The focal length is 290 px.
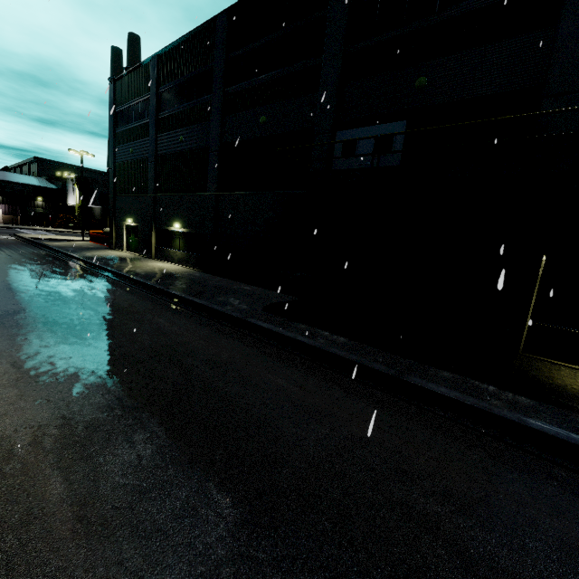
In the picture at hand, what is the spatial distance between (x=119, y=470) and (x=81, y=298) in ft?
30.6

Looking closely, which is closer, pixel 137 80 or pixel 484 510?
pixel 484 510

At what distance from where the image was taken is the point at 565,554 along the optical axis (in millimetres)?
3047

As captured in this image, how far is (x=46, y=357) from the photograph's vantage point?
6004mm

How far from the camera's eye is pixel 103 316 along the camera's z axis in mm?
8945

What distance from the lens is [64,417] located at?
429 centimetres

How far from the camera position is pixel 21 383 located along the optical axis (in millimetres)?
5031

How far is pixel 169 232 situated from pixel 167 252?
154 cm

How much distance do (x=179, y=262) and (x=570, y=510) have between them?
2191cm

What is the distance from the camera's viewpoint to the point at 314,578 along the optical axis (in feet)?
8.48

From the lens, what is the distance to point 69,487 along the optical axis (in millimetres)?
3201

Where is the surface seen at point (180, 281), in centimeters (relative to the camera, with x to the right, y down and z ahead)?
(-604, -43, 1605)

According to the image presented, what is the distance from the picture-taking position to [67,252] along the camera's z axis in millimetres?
20703

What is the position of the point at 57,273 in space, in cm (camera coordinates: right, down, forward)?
(-1168, -80, 1457)

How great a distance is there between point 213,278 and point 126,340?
413 inches

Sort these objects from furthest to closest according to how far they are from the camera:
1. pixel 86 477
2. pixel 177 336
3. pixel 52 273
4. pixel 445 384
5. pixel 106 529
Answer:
1. pixel 52 273
2. pixel 177 336
3. pixel 445 384
4. pixel 86 477
5. pixel 106 529

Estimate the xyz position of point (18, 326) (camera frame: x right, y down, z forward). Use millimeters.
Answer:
(-7001, 947, 7480)

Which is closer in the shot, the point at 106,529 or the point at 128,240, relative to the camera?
the point at 106,529

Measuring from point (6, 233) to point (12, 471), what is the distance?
145ft

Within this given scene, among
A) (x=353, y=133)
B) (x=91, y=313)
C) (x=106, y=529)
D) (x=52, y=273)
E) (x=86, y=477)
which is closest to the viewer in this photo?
(x=106, y=529)

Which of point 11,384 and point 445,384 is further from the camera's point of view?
point 445,384

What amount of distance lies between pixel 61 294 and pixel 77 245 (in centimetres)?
2344

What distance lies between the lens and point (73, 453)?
366 cm
